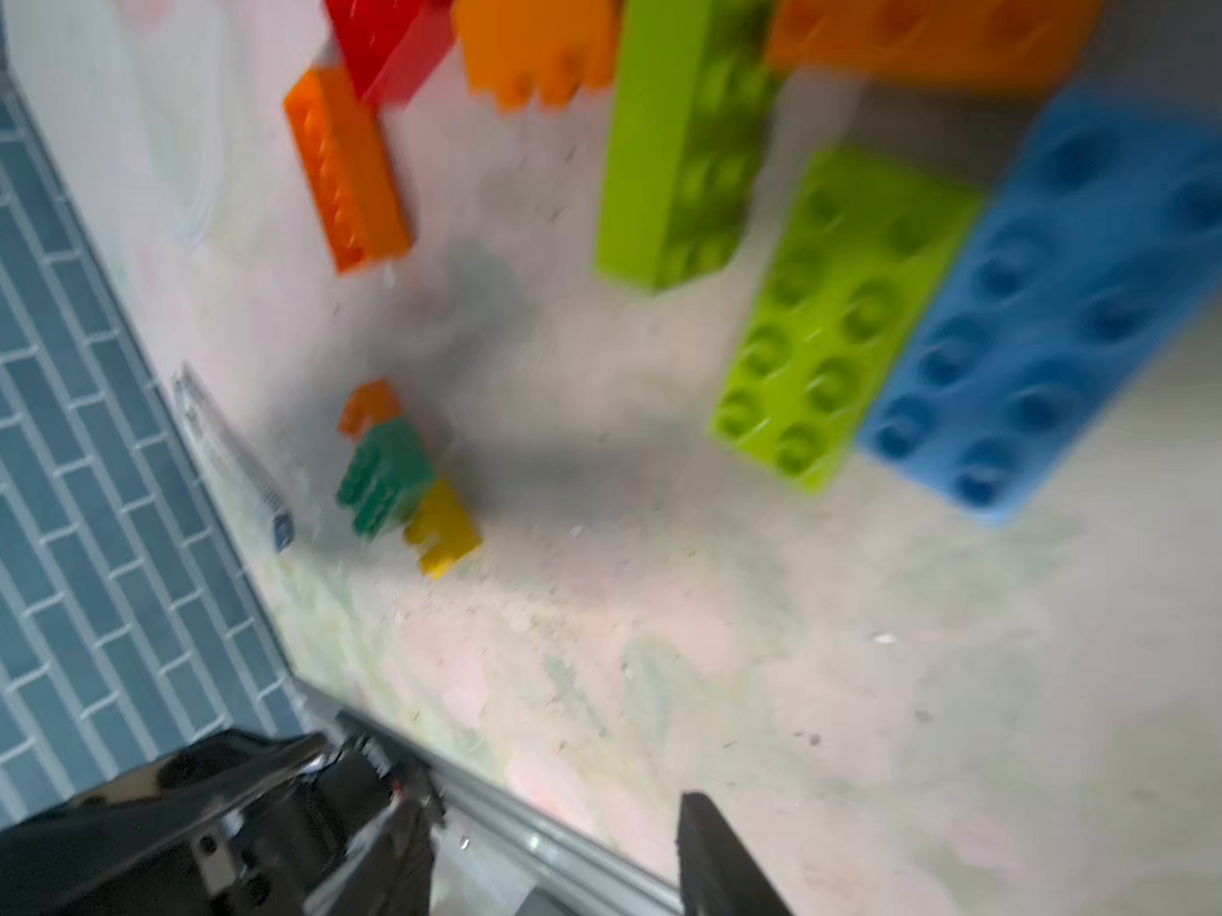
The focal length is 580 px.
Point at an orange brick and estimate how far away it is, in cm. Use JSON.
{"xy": [335, 126], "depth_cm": 21.6}
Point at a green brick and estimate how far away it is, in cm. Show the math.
Position in the image: (882, 222)
Edge pixels: (768, 272), (902, 346)
Size in pixels = √((902 - 768)² + (346 - 272)²) = 153 px
Real size ≈ 3.0 cm
Distance = focal length × real size / size in pixels = 580 × 3.0 / 153 = 11.4 cm
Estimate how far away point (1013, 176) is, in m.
0.093
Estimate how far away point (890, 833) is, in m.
0.186
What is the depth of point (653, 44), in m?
0.116
